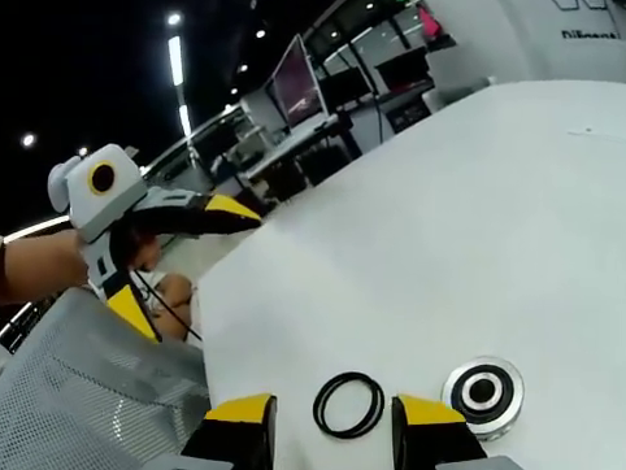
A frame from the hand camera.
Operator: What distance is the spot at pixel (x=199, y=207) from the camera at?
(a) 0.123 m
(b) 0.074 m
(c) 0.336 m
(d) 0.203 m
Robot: (d)
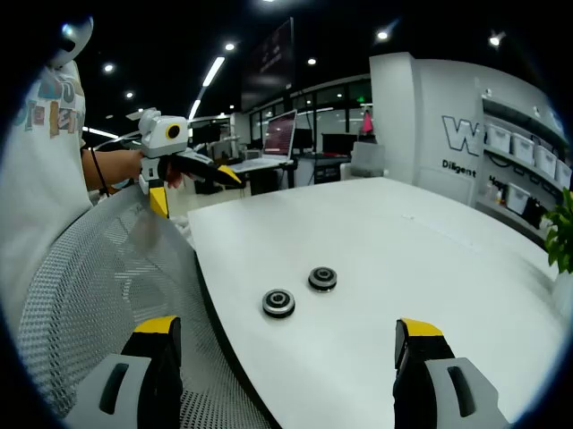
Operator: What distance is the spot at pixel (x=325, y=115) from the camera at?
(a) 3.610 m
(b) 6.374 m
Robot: (a)
